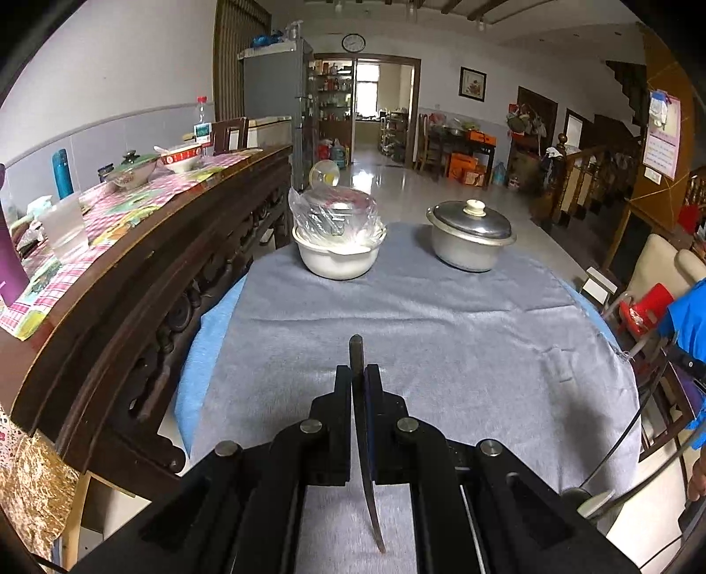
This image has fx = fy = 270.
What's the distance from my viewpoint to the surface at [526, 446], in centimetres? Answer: 26.6 cm
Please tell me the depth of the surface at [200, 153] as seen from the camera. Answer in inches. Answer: 21.3 in
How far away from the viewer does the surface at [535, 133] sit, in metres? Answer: 3.425 m
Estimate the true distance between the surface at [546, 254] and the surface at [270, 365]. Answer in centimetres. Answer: 264.0 cm
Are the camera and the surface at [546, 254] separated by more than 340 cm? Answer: No
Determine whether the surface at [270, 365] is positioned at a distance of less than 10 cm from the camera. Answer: No
